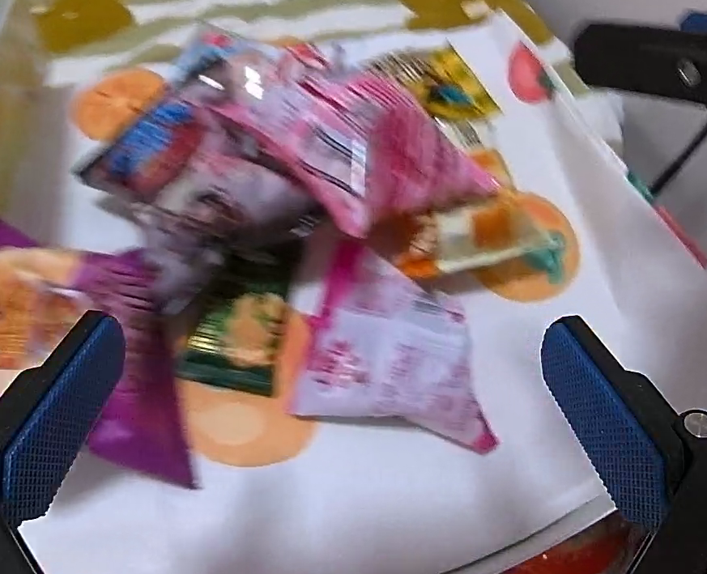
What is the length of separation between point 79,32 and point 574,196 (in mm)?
755

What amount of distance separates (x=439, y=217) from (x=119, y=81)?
29.1 cm

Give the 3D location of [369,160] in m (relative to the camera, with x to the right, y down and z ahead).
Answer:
(0.008, -0.058, 0.226)

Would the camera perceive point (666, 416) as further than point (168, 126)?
No

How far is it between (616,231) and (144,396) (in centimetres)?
29.3

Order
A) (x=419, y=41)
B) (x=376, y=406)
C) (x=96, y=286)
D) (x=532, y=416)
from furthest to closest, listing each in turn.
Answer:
(x=419, y=41), (x=532, y=416), (x=376, y=406), (x=96, y=286)

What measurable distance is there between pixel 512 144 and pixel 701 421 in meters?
0.32

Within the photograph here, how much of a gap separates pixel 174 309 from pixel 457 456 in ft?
0.55

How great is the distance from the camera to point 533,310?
0.980ft

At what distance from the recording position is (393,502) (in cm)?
23.5

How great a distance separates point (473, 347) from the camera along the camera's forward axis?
0.934 feet

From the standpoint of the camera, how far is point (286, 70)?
0.914 ft

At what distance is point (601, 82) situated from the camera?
0.348 feet

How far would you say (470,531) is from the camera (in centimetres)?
22.6

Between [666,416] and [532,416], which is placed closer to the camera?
[666,416]

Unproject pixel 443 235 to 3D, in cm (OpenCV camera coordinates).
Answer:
(4.9, -2.7, 26.9)

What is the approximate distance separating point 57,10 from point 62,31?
0.266 ft

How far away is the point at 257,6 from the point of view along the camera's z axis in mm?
712

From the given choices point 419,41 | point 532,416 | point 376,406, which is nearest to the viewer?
point 376,406

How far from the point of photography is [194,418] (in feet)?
0.82

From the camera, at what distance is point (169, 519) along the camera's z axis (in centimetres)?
22.3

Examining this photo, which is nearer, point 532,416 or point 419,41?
point 532,416

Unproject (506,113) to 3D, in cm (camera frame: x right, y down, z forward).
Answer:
(12.7, -13.7, 37.7)
